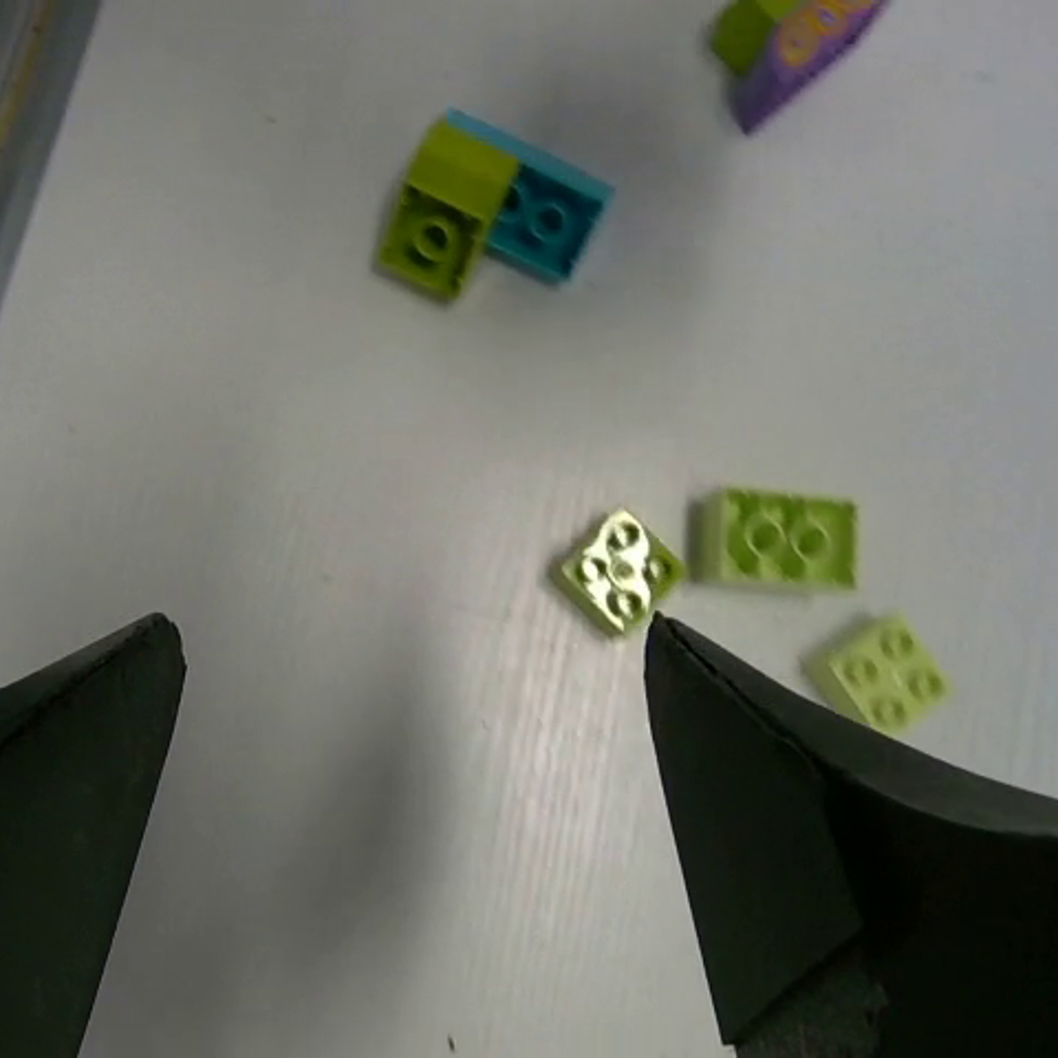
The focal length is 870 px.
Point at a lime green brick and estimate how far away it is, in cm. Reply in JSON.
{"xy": [459, 177], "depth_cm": 28.0}
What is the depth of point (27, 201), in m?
0.310
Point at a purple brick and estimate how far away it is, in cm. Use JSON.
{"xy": [816, 31], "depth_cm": 30.7}
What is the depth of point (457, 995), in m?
0.277
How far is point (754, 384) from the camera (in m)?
0.317
